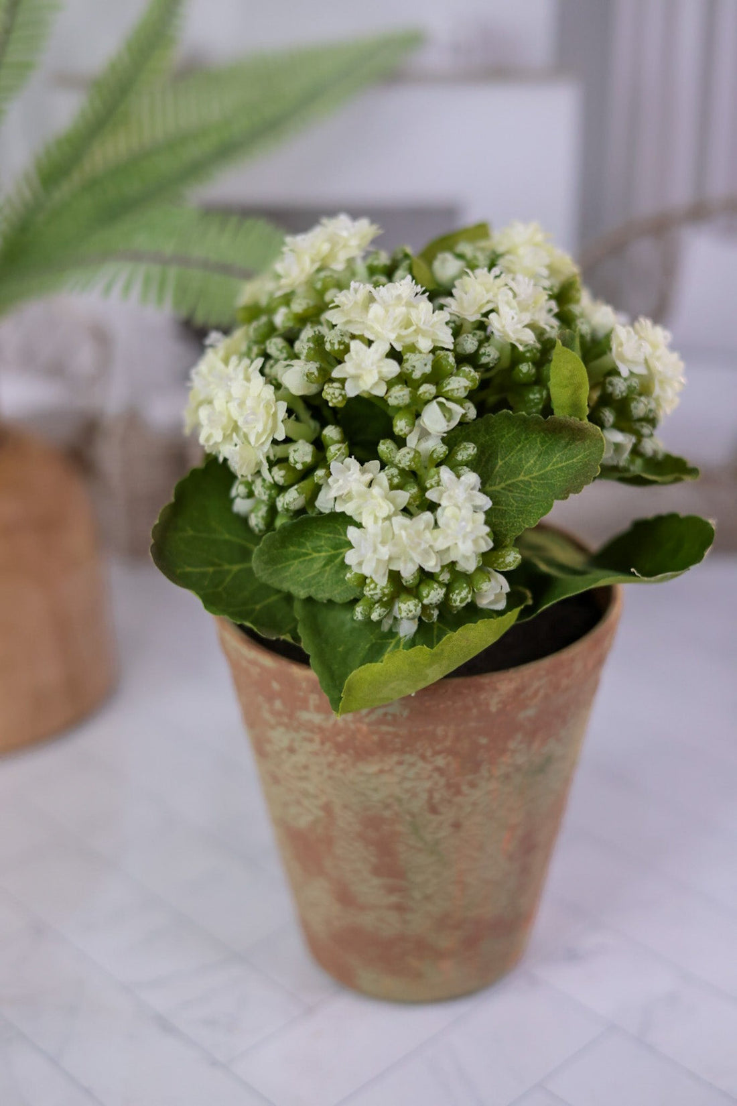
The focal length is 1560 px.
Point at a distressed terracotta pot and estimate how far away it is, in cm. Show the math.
Pixel: (420, 811)
Opposite edges: (317, 960), (606, 588)
Size in pixels = sqrt((606 - 317)^2 + (960 - 588)^2) = 471 px
Real size ≈ 14.6 cm
Distance from the camera = focal length * real size / size in pixels = 1560 * 14.6 / 471 = 48.4 cm
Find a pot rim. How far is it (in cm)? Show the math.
Pixel: (599, 627)
Opposite edges: (241, 644), (616, 621)
Size in pixels = sqrt((616 - 241)^2 + (644 - 621)^2) = 376 px
Real size ≈ 11.8 cm
Distance from the camera = focal length * real size / size in pixels = 1560 * 11.8 / 376 = 49.0 cm
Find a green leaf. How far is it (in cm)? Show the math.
Pixel: (390, 655)
Opposite edges: (311, 661), (512, 624)
Size in pixels = sqrt((512 - 311)^2 + (661 - 624)^2) = 204 px
Real size ≈ 5.8 cm
Distance from the camera = focal length * real size / size in pixels = 1560 * 5.8 / 204 = 44.4 cm
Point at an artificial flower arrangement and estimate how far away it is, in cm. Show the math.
Pixel: (418, 454)
Opposite edges: (161, 568), (665, 338)
Size in pixels = sqrt((665 - 161)^2 + (568 - 338)^2) = 554 px
Real size ≈ 16.0 cm
Distance from the camera = focal length * real size / size in pixels = 1560 * 16.0 / 554 = 45.1 cm
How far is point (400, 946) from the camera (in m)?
0.509
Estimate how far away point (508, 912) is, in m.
0.515
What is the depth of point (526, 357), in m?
0.449
